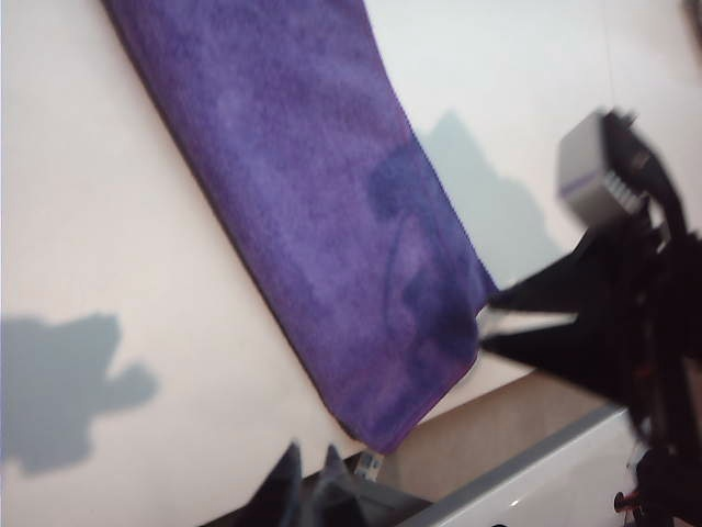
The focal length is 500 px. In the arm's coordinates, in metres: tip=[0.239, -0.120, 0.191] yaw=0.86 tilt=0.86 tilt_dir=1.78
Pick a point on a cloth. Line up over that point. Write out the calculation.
Cloth: pixel (317, 220)
Spot straight below the gripper: (132, 384)
Offset right in the picture ≈ 0.090 m
Offset up in the picture ≈ 0.090 m
Picture right, in the arm's axes = (cos(yaw), sin(yaw)) = (cos(0.86), sin(0.86)) = (0.652, 0.758)
Picture up, in the arm's axes = (-sin(yaw), cos(yaw)) = (-0.758, 0.652)
Move = offset right * picture right + offset up * picture up = 0.090 * (0.652, 0.758) + 0.090 * (-0.758, 0.652) = (-0.010, 0.127) m
Goal = tip + move = (0.239, -0.120) + (-0.010, 0.127) = (0.229, 0.007) m
Length of the move = sqrt((-0.010)^2 + 0.127^2) = 0.127 m
Lined up before moving (within 0.02 m)? 0.127 >= 0.02, so no
